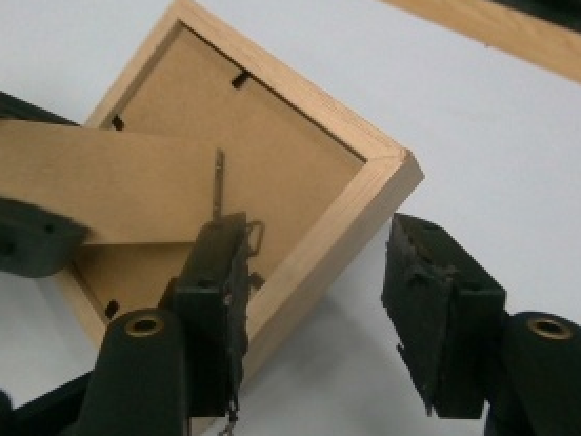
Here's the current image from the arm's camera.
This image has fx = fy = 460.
How far back from the lens is point (299, 388)?
(A) 8 centimeters
(B) 18 centimeters
(C) 4 centimeters
Answer: B
How far back from the lens is point (293, 363)?
(A) 18 centimeters
(B) 9 centimeters
Answer: A
How far back from the lens is point (87, 64)?
(A) 30 centimeters
(B) 60 centimeters
Answer: A
